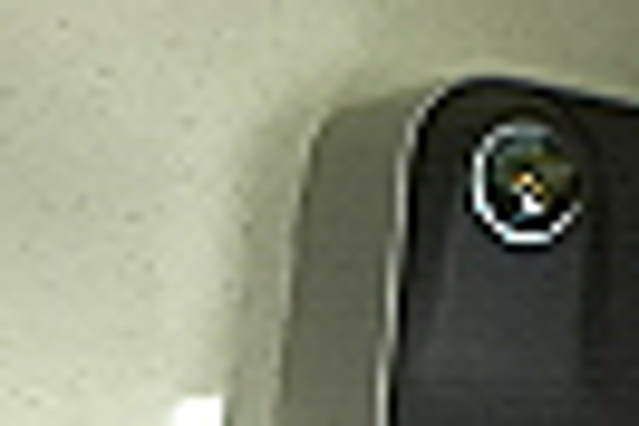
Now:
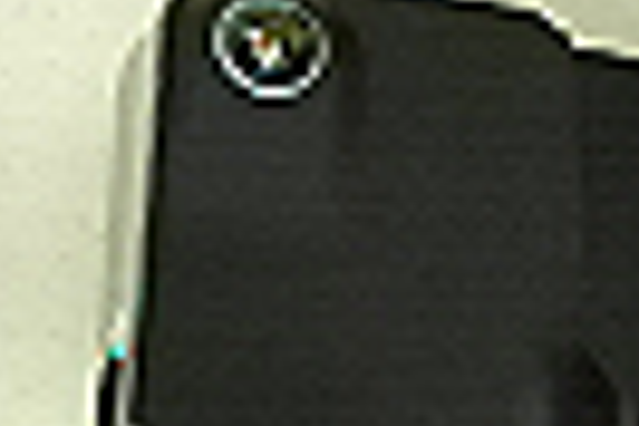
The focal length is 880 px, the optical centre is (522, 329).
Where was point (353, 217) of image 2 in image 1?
[595, 381]
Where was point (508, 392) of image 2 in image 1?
out of view
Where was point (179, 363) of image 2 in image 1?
out of view
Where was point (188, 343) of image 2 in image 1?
out of view
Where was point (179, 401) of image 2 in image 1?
out of view
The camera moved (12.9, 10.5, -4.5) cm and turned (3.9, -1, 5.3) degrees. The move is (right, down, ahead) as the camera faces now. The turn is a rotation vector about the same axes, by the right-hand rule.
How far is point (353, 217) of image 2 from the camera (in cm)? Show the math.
In image 1: (595, 381)
Lens distortion: small
With the camera's turn undone = (595, 381) rotated by (-3.9, 1, -5.3) degrees = (618, 434)
Parallax in x = 618 - 353 = 265 px
Pixels from centre = 618 - 522 = 96 px
Depth = (focal length * move right - pixels from centre * move ahead) / parallax = (880 * 12.9 - 96 * (-4.5)) / 265 = (11352 - (-432)) / 265 = 11784 / 265 = 44.5 cm
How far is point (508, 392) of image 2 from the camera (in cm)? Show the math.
In image 1: out of view, so can't triangulate
Depth by eye ≈ 44.4 cm
